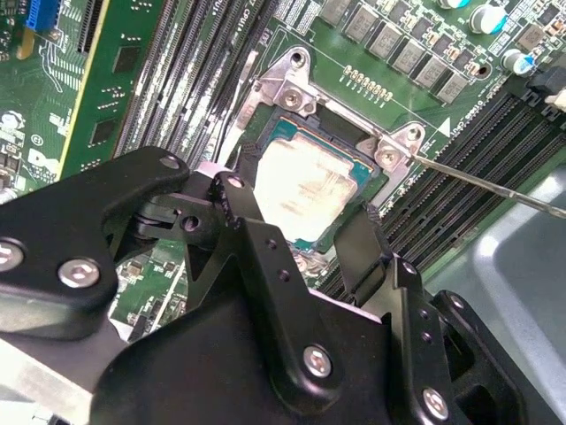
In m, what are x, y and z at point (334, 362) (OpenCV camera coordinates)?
(0.010, 0.027, 0.063)

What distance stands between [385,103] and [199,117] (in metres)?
0.075

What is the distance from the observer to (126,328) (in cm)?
22.2

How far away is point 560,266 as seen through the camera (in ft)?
0.446

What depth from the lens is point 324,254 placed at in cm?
17.8

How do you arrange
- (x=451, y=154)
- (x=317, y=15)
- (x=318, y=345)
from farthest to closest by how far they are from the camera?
(x=451, y=154), (x=317, y=15), (x=318, y=345)

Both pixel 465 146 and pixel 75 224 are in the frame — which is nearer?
pixel 75 224

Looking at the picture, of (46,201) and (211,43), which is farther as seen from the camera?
(211,43)

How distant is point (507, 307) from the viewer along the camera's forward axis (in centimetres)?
14.5

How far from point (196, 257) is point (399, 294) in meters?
0.061

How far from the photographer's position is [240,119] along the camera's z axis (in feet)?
0.470

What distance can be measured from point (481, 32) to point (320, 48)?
5.5 cm

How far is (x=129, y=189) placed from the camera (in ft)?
0.273

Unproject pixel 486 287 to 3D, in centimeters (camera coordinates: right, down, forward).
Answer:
(9.3, 3.5, 15.8)

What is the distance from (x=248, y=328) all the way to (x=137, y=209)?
0.149 ft

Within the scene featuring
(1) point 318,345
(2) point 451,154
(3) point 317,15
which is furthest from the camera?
(2) point 451,154

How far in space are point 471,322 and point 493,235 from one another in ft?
0.264

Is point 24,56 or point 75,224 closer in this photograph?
point 75,224

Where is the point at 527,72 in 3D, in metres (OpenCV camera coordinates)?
(0.088, -0.049, 0.124)

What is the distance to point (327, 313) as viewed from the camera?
0.274 ft

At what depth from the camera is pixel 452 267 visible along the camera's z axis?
179 millimetres

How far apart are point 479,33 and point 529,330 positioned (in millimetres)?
112

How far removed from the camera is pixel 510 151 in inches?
5.61
